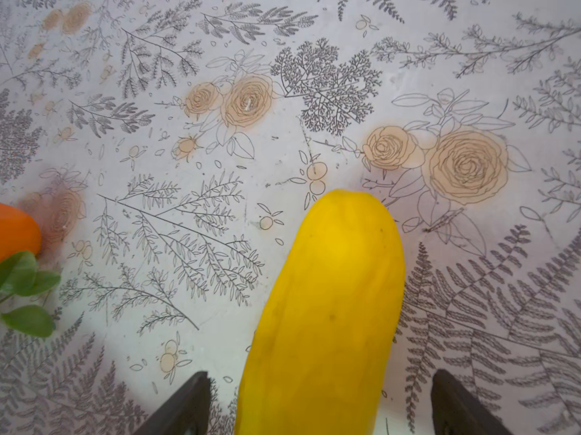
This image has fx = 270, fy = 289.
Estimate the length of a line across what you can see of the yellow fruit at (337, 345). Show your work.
Actual size ≈ 4.8 cm
Edges: (257, 327), (388, 357)
Size in the image = √((388 - 257)² + (357 - 327)²) = 134 px
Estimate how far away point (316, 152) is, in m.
0.17
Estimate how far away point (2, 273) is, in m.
0.18
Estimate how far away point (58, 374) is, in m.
0.18
